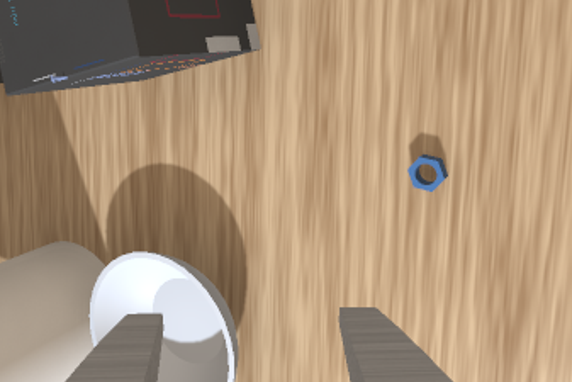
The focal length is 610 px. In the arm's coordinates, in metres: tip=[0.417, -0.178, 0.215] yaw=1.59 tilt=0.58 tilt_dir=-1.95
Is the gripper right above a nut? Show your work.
Nut: at (420, 179)
Spot straight below the gripper: (436, 169)
Offset right in the picture ~ -0.007 m
Offset up in the picture ~ -0.005 m
Picture right, in the arm's axes = (cos(yaw), sin(yaw)) = (cos(1.59), sin(1.59)) = (-0.019, 1.000)
Picture up, in the arm's axes = (-sin(yaw), cos(yaw)) = (-1.000, -0.019)
Move = offset right * picture right + offset up * picture up = -0.007 * (-0.019, 1.000) + (-0.005) * (-1.000, -0.019) = (0.005, -0.007) m
Goal = tip + move = (0.417, -0.178) + (0.005, -0.007) = (0.422, -0.185) m
Length of the move = sqrt(0.005**2 + (-0.007)**2) = 0.009 m
Lined up (within 0.02 m)? 0.009 < 0.02, so yes
